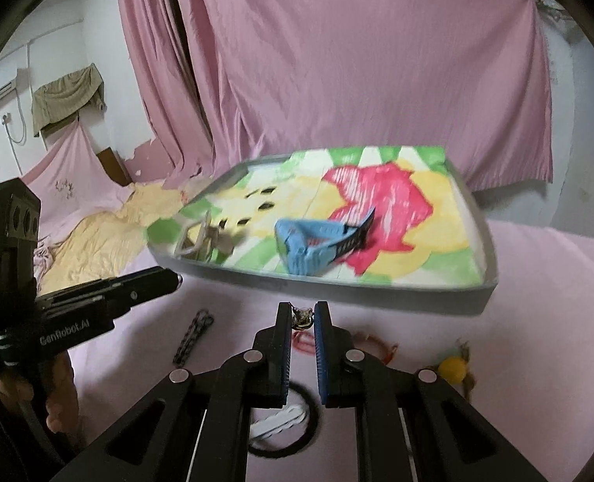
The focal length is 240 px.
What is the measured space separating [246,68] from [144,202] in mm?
1275

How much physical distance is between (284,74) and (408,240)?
0.889 meters

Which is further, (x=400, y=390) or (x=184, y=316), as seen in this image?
(x=184, y=316)

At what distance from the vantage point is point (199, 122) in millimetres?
1233

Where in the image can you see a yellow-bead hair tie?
[453,369]

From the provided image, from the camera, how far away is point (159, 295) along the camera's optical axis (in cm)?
14.6

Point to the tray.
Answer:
(414, 297)

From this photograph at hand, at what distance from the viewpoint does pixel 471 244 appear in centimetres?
17.9

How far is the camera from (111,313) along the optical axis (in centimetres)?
9.8

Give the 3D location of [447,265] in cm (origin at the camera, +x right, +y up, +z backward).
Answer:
(12.8, -2.0, -17.6)

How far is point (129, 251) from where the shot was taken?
88.7 centimetres

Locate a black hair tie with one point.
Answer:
(281, 445)

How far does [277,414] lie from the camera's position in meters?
0.121

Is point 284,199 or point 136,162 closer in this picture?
point 284,199

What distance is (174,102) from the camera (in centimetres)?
117.1

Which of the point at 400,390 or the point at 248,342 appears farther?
the point at 248,342

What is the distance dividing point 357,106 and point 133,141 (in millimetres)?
1954

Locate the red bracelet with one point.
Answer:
(304,340)

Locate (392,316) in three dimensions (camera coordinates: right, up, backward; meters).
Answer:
(0.070, -0.055, -0.160)

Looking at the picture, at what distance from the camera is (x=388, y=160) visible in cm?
31.6

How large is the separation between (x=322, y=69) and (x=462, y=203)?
816mm
